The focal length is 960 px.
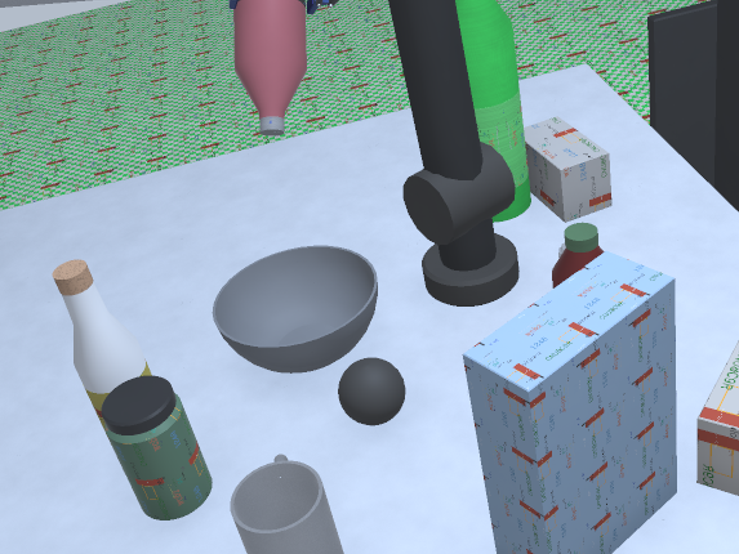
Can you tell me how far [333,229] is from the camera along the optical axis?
124.4cm

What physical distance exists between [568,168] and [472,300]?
205 mm

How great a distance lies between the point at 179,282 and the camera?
1.209 m

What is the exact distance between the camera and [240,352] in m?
0.973

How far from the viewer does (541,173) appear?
1174 mm

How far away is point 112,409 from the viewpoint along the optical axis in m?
0.827

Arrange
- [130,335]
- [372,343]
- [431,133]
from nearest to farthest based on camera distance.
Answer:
[130,335] → [431,133] → [372,343]

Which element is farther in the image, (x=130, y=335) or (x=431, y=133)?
(x=431, y=133)

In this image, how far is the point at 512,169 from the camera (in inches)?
45.34

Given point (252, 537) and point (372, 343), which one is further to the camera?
point (372, 343)

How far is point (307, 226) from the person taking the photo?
1.264m

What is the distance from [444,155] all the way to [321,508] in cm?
39.9

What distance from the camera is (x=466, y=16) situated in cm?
105.4

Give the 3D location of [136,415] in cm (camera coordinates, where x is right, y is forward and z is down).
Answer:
(-19.8, 81.4, 11.8)

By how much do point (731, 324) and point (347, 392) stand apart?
1.271ft

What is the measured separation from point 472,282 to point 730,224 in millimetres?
309

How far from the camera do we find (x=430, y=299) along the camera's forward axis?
1.082 metres

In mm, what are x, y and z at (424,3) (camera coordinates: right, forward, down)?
(51, 892, -254)

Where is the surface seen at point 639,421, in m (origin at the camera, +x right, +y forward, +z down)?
(0.199, 0.715, 0.107)

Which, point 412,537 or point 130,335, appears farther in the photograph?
point 130,335

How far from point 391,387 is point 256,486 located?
0.176 meters

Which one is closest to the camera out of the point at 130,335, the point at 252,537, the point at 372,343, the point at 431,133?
the point at 252,537

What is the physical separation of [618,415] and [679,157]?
24.89 inches
